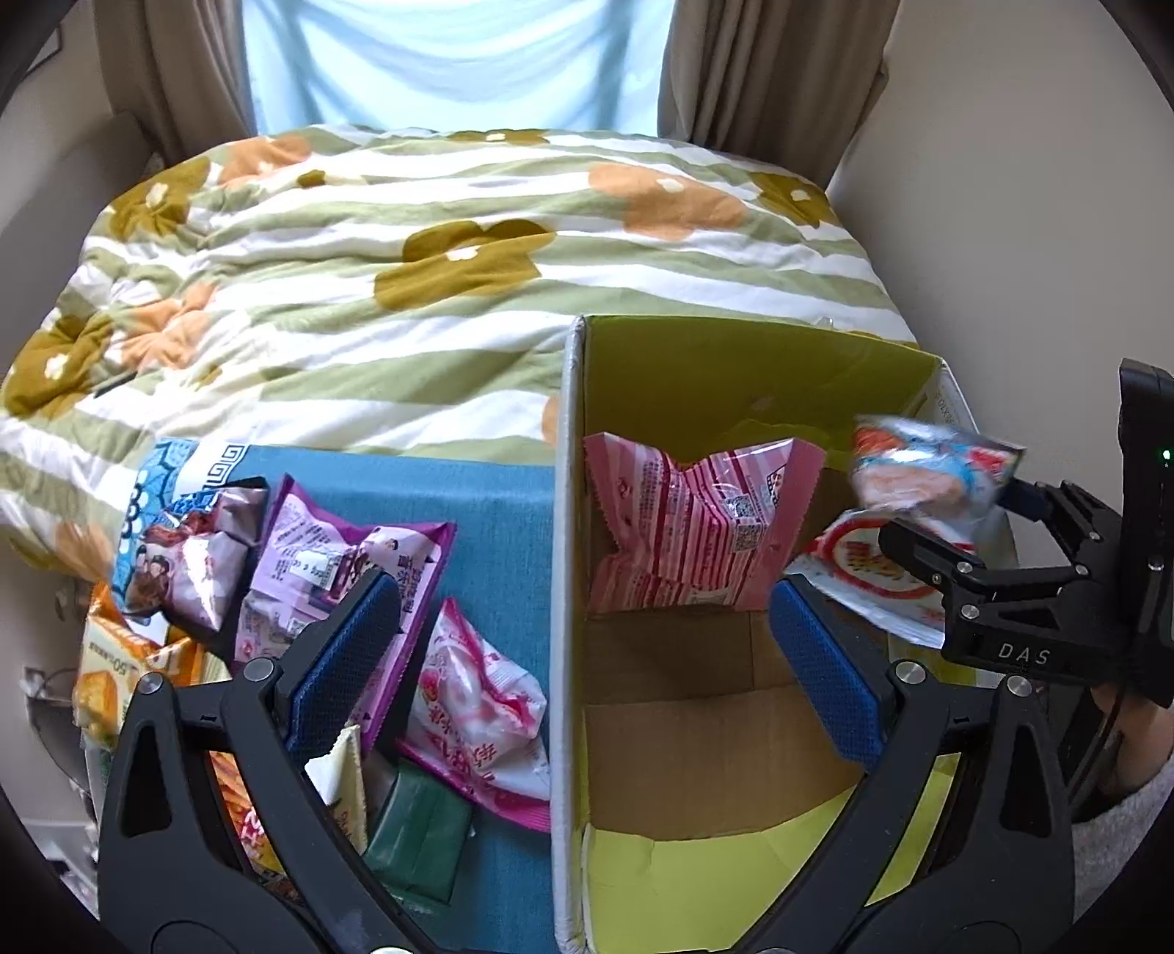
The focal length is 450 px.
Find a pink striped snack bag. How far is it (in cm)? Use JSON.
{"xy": [698, 529], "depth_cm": 21.5}
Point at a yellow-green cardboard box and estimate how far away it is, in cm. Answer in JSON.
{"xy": [756, 375], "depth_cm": 25.7}
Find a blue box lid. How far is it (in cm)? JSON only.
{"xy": [485, 500], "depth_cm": 31.3}
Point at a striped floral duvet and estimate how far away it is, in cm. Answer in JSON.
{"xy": [456, 243], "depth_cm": 69.4}
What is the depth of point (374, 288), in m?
0.650
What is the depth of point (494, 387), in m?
0.570
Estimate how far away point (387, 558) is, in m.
0.229
